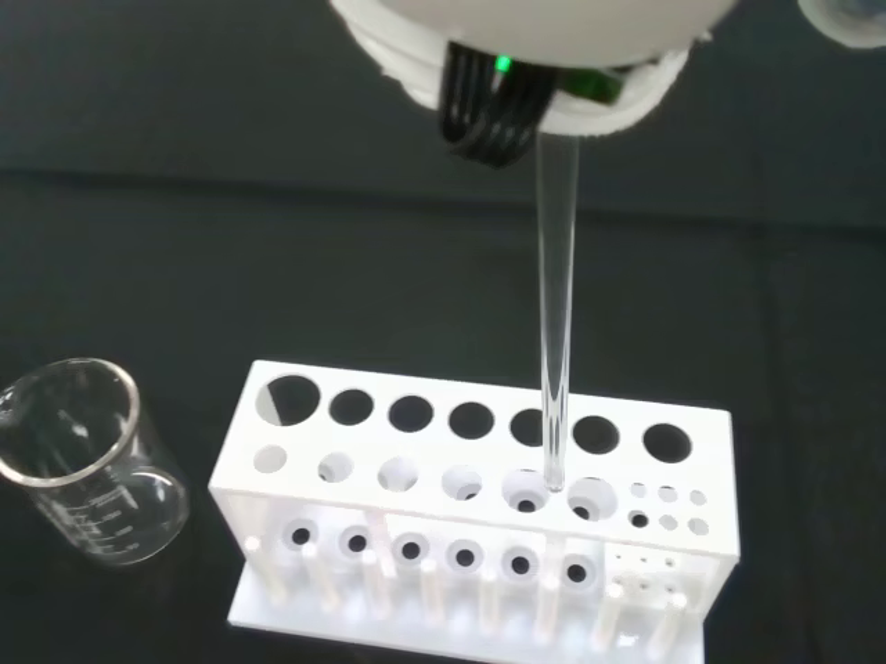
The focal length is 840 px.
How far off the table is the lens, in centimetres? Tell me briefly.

The camera is at 42.6 centimetres.

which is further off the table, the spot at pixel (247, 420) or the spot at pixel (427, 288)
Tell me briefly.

It's the spot at pixel (247, 420).

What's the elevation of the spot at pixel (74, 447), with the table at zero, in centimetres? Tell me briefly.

Its height is 4.3 centimetres.

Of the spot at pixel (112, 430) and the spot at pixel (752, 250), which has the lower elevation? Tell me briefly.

It's the spot at pixel (752, 250).

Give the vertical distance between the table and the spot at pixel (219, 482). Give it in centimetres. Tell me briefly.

It's 8.6 centimetres up.

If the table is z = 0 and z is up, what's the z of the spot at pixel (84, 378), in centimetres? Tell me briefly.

Its height is 8.4 centimetres.

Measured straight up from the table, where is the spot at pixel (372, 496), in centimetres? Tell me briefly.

Its height is 8.8 centimetres.

